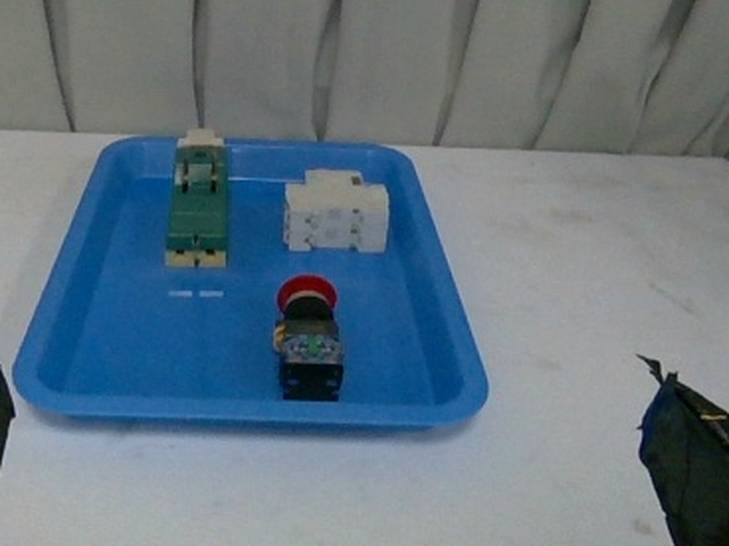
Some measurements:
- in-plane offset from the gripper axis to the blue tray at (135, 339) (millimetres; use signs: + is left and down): (79, 254)
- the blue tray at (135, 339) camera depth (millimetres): 502
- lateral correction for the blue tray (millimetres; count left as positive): 79
